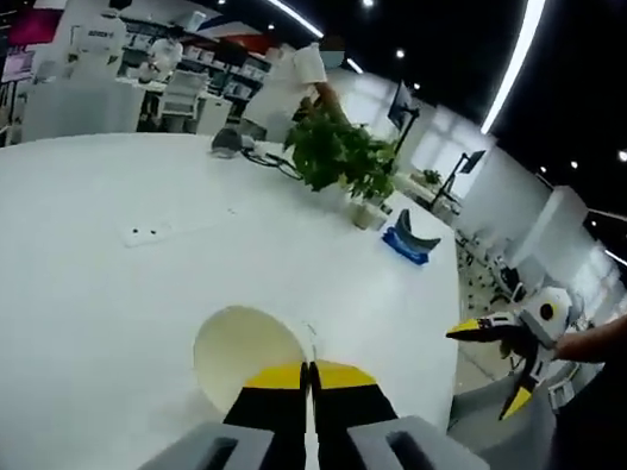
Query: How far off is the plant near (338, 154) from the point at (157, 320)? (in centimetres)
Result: It comes to 58.6 centimetres.
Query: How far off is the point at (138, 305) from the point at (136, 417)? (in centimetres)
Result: It comes to 14.9 centimetres.
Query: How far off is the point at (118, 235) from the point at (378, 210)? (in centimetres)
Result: It comes to 75.6 centimetres.
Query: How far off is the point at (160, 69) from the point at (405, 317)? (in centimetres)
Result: It comes to 388.1 centimetres.
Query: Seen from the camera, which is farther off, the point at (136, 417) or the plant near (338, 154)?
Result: The plant near (338, 154), I'd say.
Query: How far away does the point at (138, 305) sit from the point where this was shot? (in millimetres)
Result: Close to 257 millimetres.
